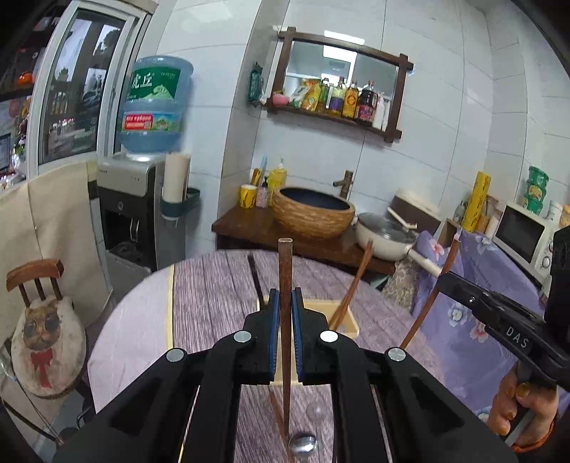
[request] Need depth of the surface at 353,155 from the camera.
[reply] approx. 110 cm
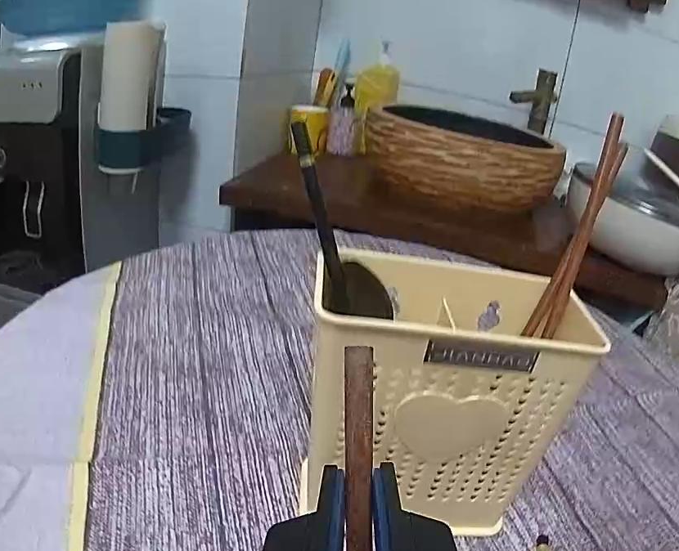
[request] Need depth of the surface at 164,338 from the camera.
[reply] approx. 42 cm
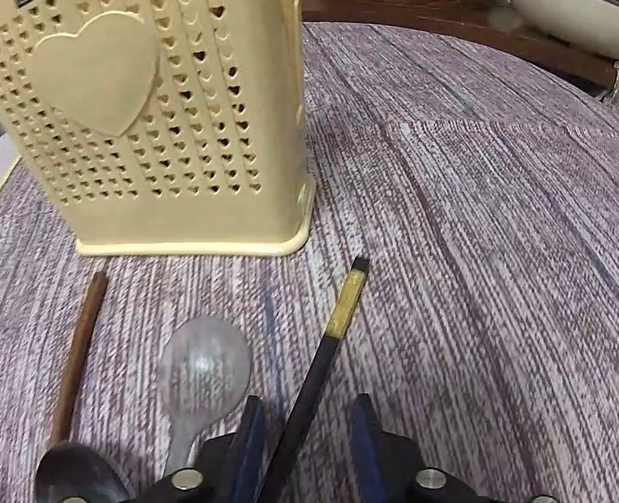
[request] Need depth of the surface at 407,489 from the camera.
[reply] approx. 7 cm
